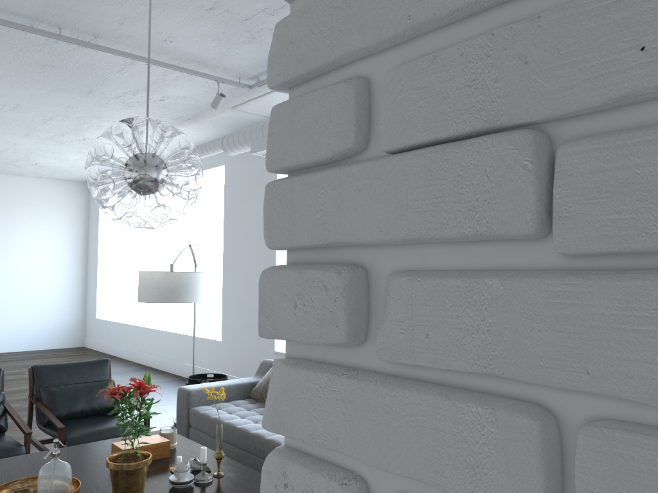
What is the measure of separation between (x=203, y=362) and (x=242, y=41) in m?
4.65

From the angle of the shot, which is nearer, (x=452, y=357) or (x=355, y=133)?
(x=452, y=357)

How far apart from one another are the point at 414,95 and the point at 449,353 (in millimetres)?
171

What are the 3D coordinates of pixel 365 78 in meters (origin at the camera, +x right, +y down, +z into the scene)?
(0.03, -0.13, 0.44)

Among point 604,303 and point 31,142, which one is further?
point 31,142

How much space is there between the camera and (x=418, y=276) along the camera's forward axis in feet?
1.25

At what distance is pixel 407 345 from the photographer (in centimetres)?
38

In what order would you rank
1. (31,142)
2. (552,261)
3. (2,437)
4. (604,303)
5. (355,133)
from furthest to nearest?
(31,142), (2,437), (355,133), (552,261), (604,303)

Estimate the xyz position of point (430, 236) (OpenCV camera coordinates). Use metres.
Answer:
(0.07, -0.01, 0.37)

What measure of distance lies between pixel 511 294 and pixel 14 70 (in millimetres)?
5722

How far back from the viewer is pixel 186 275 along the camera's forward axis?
12.1ft

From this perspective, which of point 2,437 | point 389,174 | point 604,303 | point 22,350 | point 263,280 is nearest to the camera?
point 604,303

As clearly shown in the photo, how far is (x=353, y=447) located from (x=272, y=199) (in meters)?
0.21

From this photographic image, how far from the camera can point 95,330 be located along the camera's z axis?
10.8 m

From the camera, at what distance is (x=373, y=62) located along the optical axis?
43cm

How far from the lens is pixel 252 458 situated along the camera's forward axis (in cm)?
380

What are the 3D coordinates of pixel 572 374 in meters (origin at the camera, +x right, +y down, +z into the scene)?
(0.13, 0.07, 0.30)

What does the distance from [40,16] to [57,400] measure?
2.87 m

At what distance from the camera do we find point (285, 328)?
46 cm

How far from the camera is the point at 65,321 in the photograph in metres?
10.9

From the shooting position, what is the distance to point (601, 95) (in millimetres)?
292

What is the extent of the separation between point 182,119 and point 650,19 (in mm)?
6656

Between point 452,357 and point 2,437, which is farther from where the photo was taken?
point 2,437
